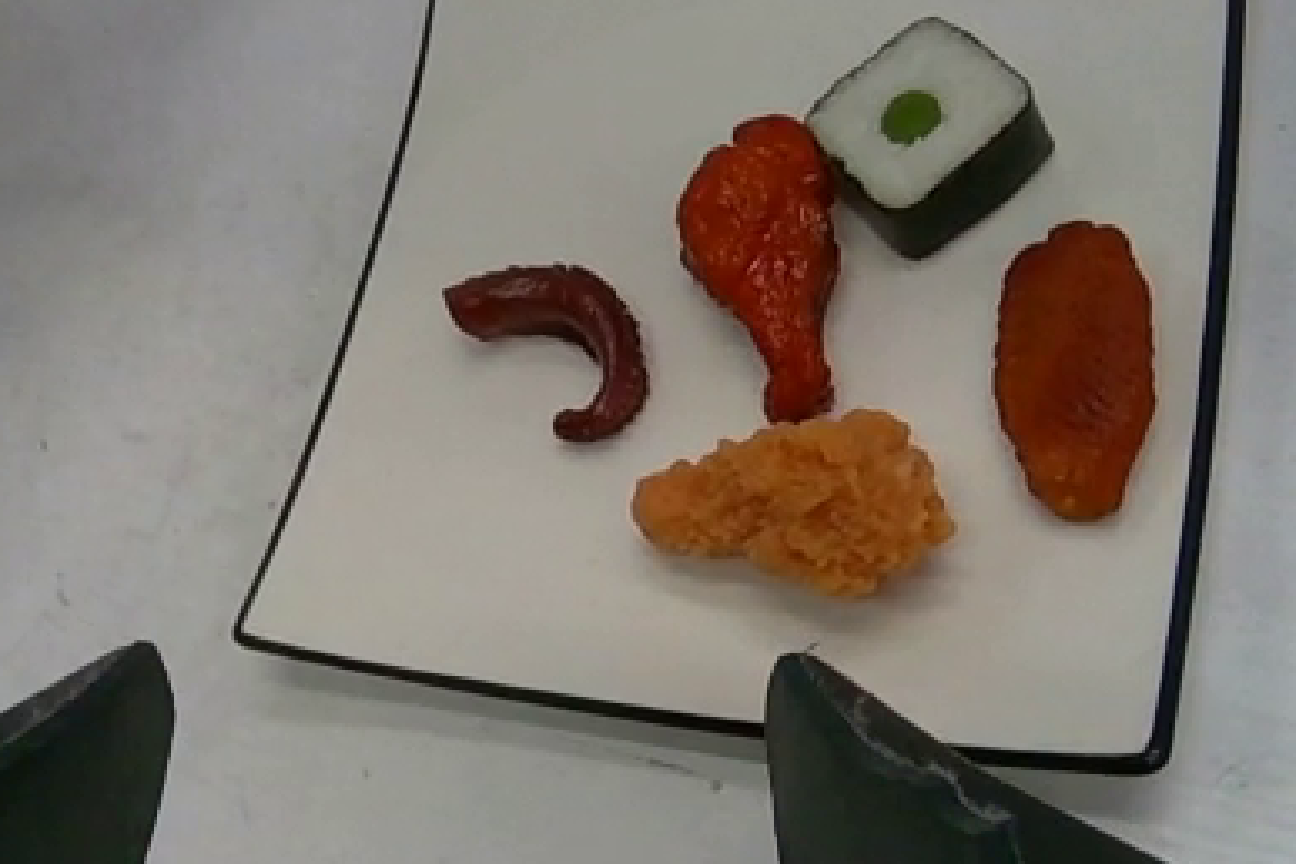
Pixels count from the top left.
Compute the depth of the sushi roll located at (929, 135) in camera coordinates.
I'd estimate 29.5 cm.
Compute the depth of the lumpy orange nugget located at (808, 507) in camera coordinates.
I'd estimate 26.0 cm.
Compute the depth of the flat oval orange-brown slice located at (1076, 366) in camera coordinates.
I'd estimate 26.6 cm.
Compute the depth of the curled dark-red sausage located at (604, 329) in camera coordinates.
I'd estimate 32.6 cm.
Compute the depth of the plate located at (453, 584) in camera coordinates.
I'd estimate 32.6 cm.
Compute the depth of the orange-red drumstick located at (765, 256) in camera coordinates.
I'd estimate 30.0 cm.
